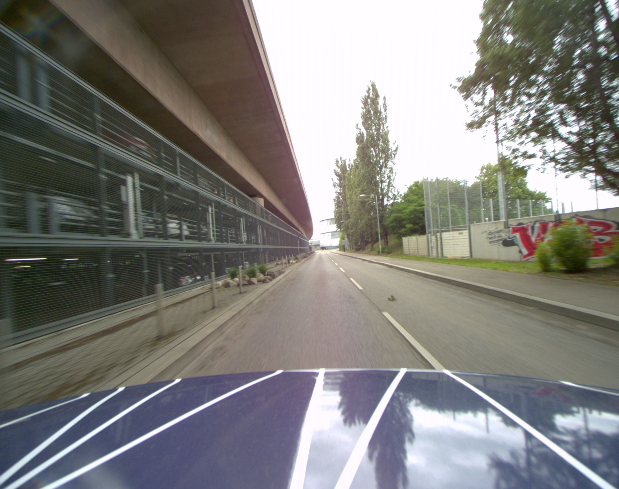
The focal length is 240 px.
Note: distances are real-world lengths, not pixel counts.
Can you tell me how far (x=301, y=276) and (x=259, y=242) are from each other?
930 centimetres

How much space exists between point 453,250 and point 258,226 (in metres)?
16.5

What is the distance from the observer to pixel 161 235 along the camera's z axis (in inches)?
351

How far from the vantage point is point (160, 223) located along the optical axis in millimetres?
8932

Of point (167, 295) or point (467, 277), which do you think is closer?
point (167, 295)

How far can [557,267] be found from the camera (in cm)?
829

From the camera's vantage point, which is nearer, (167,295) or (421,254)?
(167,295)

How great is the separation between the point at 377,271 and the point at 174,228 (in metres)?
11.2

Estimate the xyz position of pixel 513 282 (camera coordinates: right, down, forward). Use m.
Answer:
(7.13, 1.31, 7.94)

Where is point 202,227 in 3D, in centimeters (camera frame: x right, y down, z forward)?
(-503, -82, 1176)

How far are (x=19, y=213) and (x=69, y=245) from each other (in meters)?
0.94

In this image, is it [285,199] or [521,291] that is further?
[285,199]

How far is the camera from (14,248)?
15.4 ft

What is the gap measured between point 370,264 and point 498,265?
30.4 feet

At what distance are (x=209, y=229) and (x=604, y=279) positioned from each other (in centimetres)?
1570

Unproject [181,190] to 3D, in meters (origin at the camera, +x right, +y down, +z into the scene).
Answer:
(-5.34, -2.28, 10.48)

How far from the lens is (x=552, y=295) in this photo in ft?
19.2

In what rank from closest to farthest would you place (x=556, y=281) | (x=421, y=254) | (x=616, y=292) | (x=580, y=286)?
(x=616, y=292) < (x=580, y=286) < (x=556, y=281) < (x=421, y=254)

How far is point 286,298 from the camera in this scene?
26.7ft

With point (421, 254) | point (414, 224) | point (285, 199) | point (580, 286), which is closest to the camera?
point (580, 286)

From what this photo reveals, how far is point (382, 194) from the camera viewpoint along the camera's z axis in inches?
1334

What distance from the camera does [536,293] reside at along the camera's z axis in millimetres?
6153

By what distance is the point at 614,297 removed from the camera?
5.38 meters
